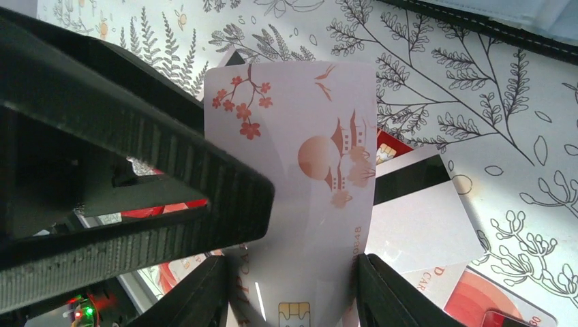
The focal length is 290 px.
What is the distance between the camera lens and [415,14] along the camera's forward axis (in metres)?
0.133

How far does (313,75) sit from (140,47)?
0.236 metres

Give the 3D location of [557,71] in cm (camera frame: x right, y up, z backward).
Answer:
(10.0, 3.5, -10.9)

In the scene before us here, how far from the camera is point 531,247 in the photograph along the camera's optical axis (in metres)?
0.119

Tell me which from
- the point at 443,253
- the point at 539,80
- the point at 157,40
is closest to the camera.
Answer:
the point at 539,80

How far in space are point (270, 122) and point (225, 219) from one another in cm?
3.1

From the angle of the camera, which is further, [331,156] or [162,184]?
[162,184]

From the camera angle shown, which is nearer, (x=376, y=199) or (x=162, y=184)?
(x=162, y=184)

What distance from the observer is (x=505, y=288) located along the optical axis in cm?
12.5

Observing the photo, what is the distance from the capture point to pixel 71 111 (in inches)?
2.10

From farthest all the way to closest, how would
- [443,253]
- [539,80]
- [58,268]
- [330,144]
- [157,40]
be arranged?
1. [157,40]
2. [443,253]
3. [539,80]
4. [330,144]
5. [58,268]

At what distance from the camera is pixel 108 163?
0.368 ft

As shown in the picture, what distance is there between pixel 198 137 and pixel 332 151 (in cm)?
3.8

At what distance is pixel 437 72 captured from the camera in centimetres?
13.1

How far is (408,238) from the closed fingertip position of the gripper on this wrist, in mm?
72

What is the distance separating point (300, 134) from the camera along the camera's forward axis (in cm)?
8.4

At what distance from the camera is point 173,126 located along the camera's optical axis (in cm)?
6.1

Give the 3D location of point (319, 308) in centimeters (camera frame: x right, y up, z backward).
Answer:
(0.9, -4.4, -8.9)

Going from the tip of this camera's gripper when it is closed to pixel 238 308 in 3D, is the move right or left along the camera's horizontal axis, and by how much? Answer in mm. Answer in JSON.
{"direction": "left", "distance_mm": 18}

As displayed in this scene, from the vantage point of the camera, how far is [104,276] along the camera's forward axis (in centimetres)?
6.4

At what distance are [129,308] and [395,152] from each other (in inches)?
12.45

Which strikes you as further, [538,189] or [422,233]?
[422,233]

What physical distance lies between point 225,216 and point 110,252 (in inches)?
1.01

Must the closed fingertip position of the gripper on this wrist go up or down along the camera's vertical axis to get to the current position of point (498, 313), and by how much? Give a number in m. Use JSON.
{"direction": "down", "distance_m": 0.030}

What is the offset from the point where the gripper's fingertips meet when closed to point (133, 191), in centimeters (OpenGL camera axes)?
(-6.4, 2.4, -2.0)

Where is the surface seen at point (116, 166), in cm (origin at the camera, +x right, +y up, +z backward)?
(-6.9, 0.0, -11.5)

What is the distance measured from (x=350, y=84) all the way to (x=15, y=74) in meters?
0.073
